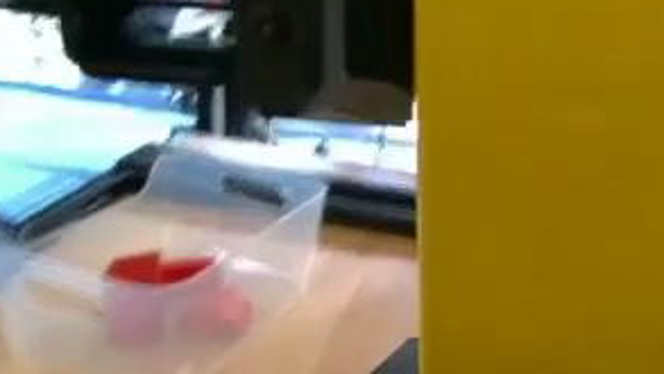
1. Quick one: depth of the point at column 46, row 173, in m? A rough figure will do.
The depth is 3.13 meters.
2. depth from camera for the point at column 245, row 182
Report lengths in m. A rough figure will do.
Close to 0.62 meters.
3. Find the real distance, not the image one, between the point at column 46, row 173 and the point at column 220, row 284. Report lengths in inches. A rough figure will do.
The distance is about 113 inches.
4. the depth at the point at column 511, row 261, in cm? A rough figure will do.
It's roughly 6 centimeters from the lens.
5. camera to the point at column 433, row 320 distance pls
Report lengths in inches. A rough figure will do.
Maybe 3 inches.
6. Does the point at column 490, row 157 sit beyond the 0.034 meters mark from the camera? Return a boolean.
true
